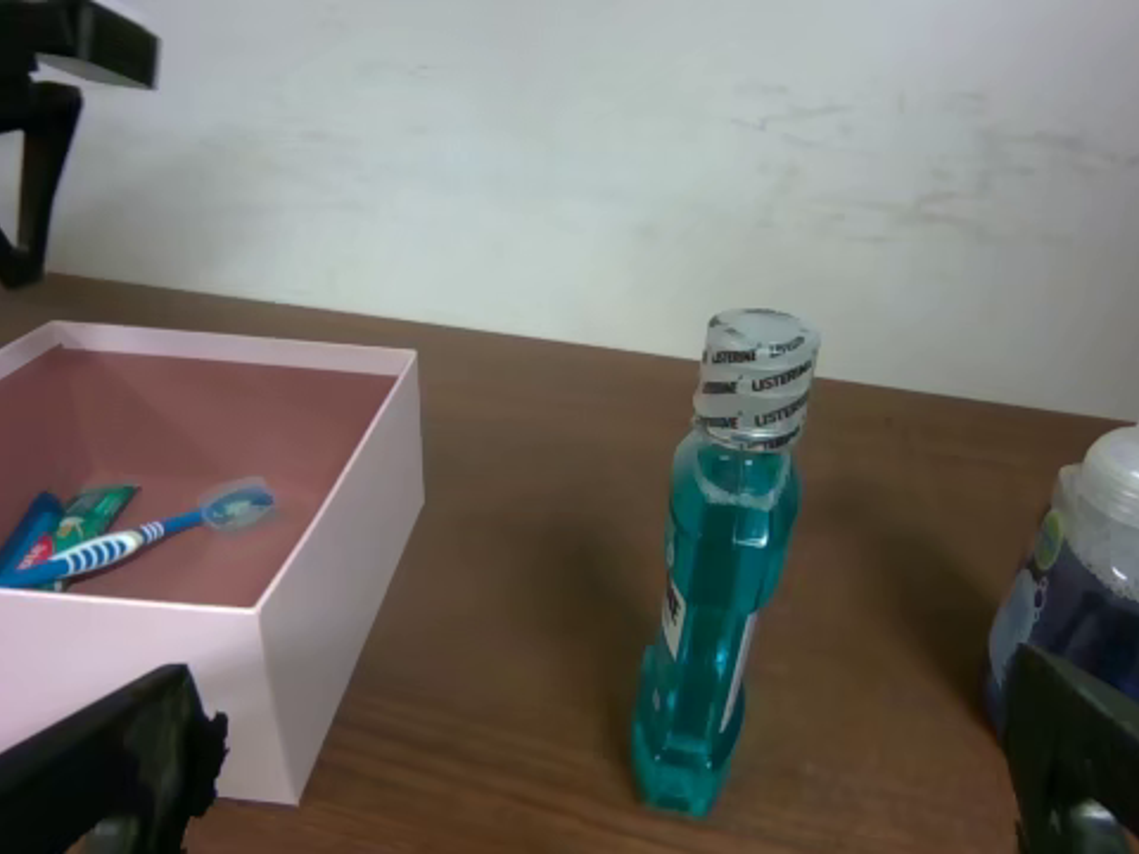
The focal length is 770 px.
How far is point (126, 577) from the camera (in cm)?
36.3
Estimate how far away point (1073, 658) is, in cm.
27.5
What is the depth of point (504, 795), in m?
0.278
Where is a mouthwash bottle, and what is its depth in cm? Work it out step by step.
Location: (734, 482)
Edge pixels: (666, 552), (780, 570)
Size in pixels = √((780 − 666)² + (570 − 552)²) = 115 px
Actual size ≈ 3.3 cm
Depth = focal length × actual size ÷ size in pixels = 770 × 3.3 ÷ 115 = 22.1 cm
